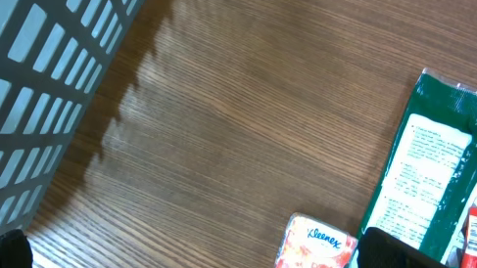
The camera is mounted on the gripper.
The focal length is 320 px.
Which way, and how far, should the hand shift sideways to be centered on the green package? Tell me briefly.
21.8 cm right, roughly.
